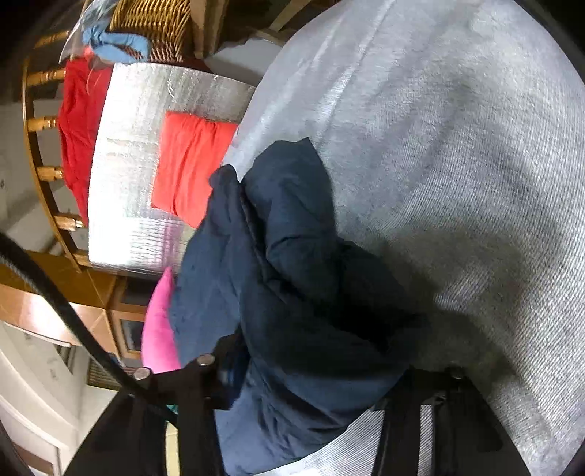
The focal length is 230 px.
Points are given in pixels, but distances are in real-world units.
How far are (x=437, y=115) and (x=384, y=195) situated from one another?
0.051 meters

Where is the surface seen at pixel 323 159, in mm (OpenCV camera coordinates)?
(20, -70, 152)

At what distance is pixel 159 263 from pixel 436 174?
3.710ft

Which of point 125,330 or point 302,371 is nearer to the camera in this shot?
point 302,371

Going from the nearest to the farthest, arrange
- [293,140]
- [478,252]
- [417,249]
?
[478,252] → [417,249] → [293,140]

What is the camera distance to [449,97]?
6.5 cm

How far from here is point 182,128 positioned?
0.602m

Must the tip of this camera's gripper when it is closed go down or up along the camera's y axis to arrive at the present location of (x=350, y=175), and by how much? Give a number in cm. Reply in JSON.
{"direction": "up", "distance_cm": 8.5}

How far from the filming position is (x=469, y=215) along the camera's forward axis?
2.57 inches

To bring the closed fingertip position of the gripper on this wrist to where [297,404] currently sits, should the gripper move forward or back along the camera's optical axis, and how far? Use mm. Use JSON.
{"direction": "back", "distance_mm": 59}

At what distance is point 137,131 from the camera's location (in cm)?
59.2

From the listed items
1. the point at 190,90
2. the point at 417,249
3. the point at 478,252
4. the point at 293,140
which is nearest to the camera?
the point at 478,252

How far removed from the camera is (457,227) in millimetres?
69

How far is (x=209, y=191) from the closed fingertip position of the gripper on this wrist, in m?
0.631

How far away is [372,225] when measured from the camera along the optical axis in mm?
109

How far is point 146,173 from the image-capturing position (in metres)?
0.709

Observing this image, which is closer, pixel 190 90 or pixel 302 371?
pixel 302 371

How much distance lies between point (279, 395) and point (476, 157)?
119 millimetres

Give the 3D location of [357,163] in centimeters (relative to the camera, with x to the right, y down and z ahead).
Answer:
(3.6, -5.5, 12.2)

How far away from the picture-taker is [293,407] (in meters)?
0.070

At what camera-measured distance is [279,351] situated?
0.080 meters

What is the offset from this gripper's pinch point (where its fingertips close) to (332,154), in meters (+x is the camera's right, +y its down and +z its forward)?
(0.024, -0.106, 0.012)

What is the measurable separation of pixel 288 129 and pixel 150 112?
2.487 feet

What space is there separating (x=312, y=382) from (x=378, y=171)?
0.343 feet

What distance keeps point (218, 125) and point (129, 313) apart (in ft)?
2.833

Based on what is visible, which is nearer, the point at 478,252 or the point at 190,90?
the point at 478,252

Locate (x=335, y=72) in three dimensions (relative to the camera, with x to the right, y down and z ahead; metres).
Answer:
(0.035, -0.163, 0.147)
